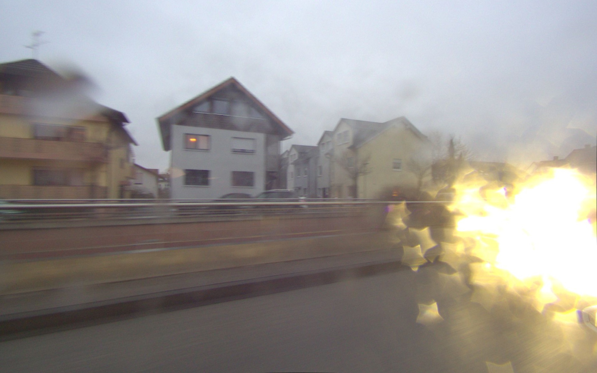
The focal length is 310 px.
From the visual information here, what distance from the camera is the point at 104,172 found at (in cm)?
2171

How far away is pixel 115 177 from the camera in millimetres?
25490

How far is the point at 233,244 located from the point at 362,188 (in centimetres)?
1931

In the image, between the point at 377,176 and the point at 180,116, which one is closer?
the point at 180,116

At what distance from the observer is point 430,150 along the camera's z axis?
34694 mm

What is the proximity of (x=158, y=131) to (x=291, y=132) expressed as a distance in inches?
477

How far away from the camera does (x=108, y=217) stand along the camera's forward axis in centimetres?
437

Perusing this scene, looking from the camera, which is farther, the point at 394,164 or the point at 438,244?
the point at 394,164

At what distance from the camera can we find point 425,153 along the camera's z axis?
1355 inches

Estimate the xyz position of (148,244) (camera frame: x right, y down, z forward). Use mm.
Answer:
(-5950, 2098, 11978)

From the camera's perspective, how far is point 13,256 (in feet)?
32.5

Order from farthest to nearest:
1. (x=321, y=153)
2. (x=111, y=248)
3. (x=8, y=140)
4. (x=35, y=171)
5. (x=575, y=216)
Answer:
(x=321, y=153), (x=35, y=171), (x=8, y=140), (x=111, y=248), (x=575, y=216)

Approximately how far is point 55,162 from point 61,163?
0.35 metres

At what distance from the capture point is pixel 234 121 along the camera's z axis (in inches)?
999

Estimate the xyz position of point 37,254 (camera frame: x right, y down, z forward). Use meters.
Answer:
(-8.80, 2.10, 10.23)

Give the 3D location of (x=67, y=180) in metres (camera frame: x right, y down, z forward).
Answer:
(-15.89, -0.55, 20.84)

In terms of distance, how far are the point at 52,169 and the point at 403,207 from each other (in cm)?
2338

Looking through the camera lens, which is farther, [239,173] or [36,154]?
[239,173]

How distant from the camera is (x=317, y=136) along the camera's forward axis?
132ft

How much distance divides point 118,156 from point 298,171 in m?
23.6

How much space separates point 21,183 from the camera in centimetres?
1879

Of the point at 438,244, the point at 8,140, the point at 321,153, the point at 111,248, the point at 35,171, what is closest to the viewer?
the point at 438,244

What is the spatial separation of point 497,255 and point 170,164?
22.6 m
